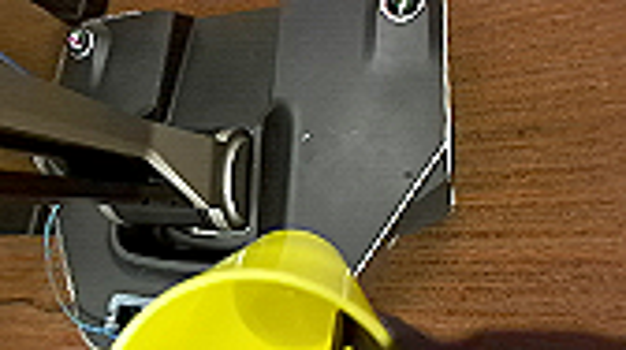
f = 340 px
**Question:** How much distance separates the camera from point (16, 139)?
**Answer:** about 227 mm

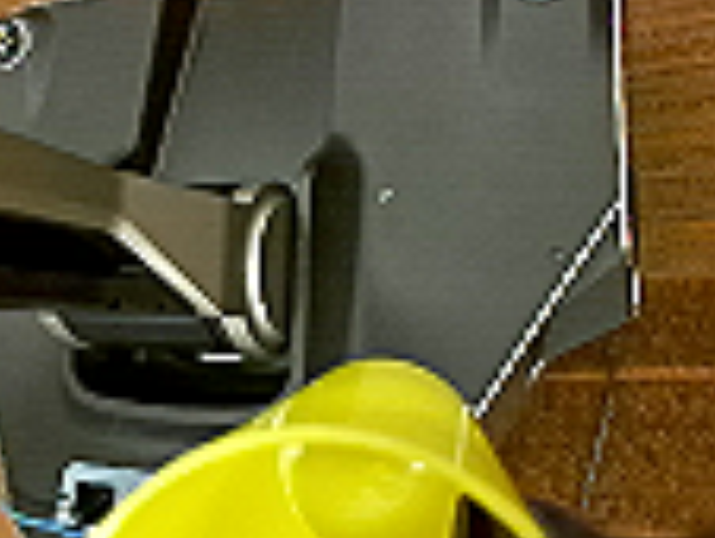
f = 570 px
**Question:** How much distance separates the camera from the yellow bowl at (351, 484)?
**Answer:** about 145 mm

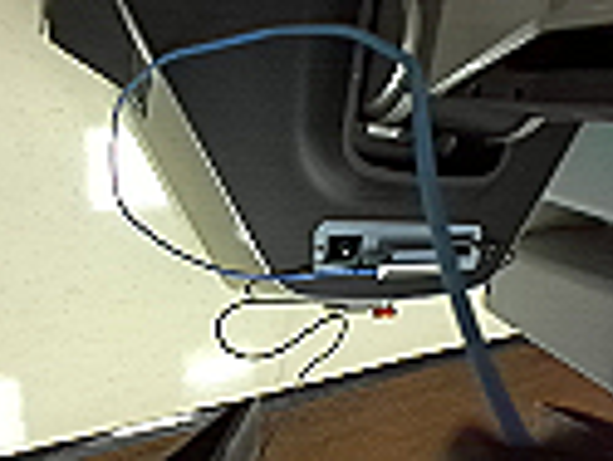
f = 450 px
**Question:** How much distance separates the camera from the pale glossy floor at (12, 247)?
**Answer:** about 638 mm

